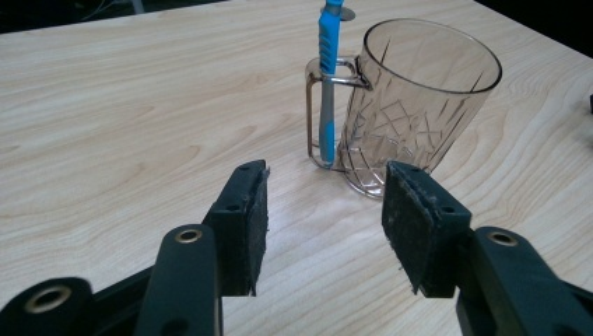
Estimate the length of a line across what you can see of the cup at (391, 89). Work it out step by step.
True size ≈ 11.8 cm
Edge pixels: (332, 168), (439, 25)
Apparent size = √((439 - 332)² + (168 - 25)²) = 179 px
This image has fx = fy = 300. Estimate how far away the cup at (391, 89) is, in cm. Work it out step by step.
Distance = focal length · true size / apparent size = 300 · 11.8 / 179 = 19.8 cm
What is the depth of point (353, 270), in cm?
18.9
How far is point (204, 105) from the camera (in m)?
0.272
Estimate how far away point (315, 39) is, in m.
0.365
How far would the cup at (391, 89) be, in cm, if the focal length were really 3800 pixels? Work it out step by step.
Distance = focal length · true size / apparent size = 3800 · 11.8 / 179 = 250.5 cm
